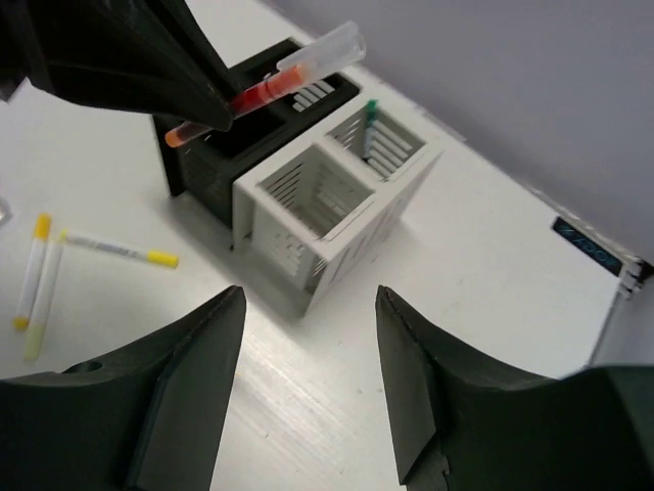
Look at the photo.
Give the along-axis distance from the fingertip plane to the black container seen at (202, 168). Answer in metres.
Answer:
0.221
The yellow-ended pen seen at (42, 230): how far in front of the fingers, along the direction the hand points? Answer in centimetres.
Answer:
19.7
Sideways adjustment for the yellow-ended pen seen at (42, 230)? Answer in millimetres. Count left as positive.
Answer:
295
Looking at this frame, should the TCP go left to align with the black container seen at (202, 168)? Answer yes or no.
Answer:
Yes
